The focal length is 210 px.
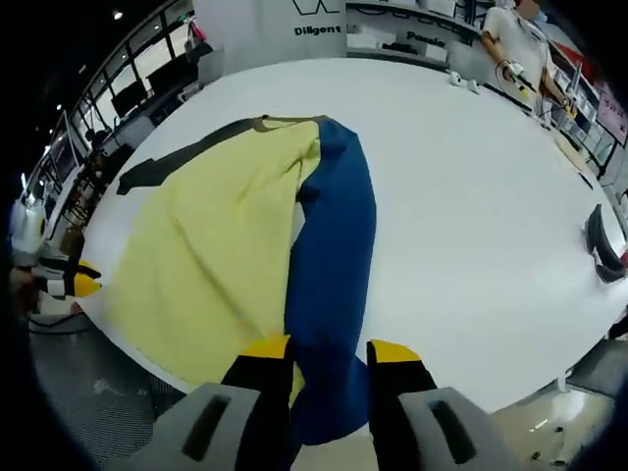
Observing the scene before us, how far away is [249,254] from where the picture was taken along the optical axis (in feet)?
0.625

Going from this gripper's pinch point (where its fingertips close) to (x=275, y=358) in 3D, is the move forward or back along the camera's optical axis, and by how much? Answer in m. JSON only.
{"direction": "back", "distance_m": 0.045}

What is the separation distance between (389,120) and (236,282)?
0.350 meters

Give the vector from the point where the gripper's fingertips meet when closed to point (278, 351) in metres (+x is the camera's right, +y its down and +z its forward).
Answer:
(-0.034, -0.005, -0.040)

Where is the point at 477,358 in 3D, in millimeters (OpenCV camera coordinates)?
(136, 101, 128)

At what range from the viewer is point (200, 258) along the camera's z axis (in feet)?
0.629

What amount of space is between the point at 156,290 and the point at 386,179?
0.308m

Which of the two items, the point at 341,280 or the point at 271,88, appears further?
the point at 271,88

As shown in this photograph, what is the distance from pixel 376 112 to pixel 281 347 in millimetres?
402

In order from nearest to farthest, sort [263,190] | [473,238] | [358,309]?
1. [358,309]
2. [473,238]
3. [263,190]

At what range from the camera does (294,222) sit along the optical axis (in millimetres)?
204

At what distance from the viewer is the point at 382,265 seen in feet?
0.594

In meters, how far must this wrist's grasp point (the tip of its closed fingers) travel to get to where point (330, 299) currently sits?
0.033

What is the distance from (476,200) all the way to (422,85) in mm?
507

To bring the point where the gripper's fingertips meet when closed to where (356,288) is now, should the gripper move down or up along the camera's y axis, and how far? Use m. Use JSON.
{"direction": "up", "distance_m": 0.021}

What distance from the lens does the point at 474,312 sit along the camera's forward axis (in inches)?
5.89

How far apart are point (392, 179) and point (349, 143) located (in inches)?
2.96

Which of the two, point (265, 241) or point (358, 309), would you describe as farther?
point (265, 241)

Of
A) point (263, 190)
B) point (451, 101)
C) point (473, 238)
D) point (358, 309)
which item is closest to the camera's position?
point (358, 309)

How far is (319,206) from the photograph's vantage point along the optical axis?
203 mm

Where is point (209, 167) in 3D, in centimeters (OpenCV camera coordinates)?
(-18.3, -12.3, 27.1)

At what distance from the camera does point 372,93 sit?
15.05 inches

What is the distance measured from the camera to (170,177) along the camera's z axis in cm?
27.3

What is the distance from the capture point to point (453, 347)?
0.452ft

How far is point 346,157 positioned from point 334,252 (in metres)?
0.130

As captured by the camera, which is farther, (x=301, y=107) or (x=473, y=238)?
(x=301, y=107)

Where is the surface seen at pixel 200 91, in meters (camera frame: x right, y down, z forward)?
(-0.598, -0.737, 0.641)
